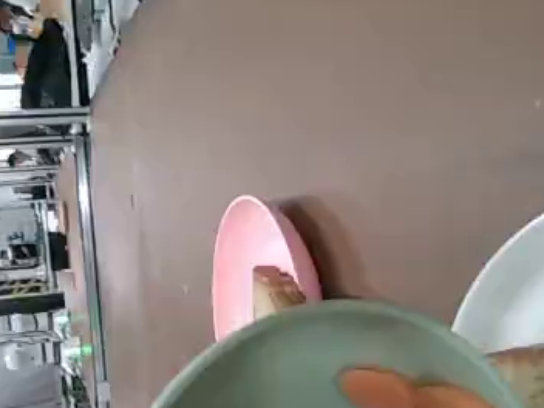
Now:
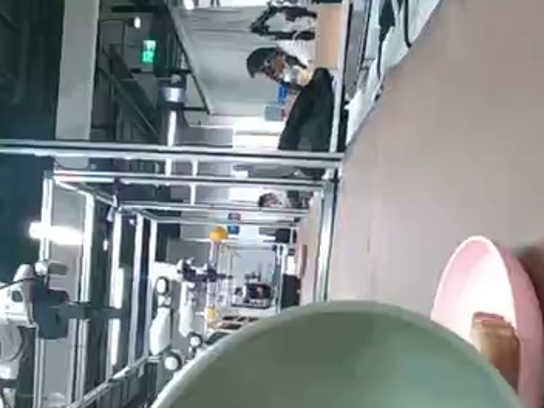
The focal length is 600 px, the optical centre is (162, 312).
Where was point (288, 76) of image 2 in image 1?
[17, 28]
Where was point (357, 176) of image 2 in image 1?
[108, 134]
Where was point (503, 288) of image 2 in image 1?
[277, 242]
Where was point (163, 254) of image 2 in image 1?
out of view
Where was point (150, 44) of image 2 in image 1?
out of view
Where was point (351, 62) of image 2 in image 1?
[81, 13]
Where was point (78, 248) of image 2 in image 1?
out of view
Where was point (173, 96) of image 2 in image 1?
out of view
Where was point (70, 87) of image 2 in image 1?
out of view
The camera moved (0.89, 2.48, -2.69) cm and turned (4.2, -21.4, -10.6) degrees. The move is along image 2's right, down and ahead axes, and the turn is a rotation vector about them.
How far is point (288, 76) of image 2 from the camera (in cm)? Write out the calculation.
In image 1: (17, 28)
Lens distortion: small
With the camera's turn undone = (17, 28) rotated by (-4.2, 21.4, 10.6) degrees = (293, 81)
Shift in x = 293 - 288 = 5 px, too small to triangulate
Depth by eye ≈ 318.9 cm
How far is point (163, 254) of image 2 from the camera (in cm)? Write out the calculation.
In image 1: out of view, so can't triangulate
Depth by eye ≈ 489.3 cm
